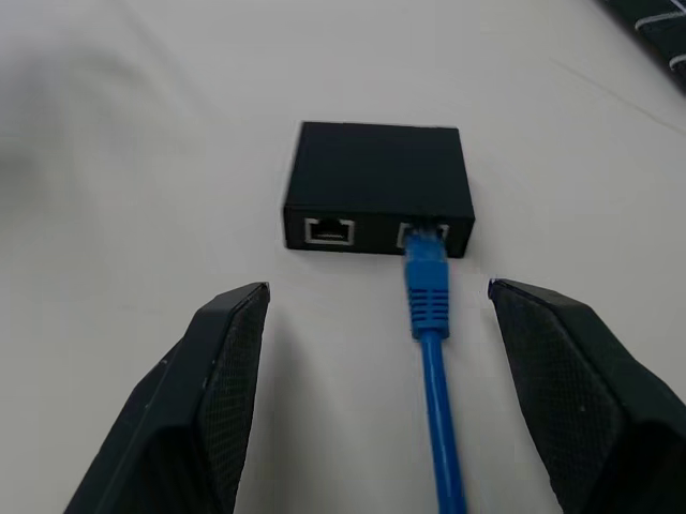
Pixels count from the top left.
1. Less than 26 cm between the lens and the spot at (386, 298)?
Yes.
2. nearer the camera? the spot at (72, 103) or the spot at (230, 451)
spot at (230, 451)
3. How far away does the spot at (541, 328) sit from the point where this was shot? In centimetres, please.
7.7
4. Compute the depth of the spot at (626, 375) in camera coordinates. In centimetres, please.
6.1
5. How far is the spot at (72, 103) to the spot at (541, 328)? In centimetres, please.
20.5
6. what's the real distance the spot at (386, 298) to the spot at (626, 375)
In centimetres, please.
6.6
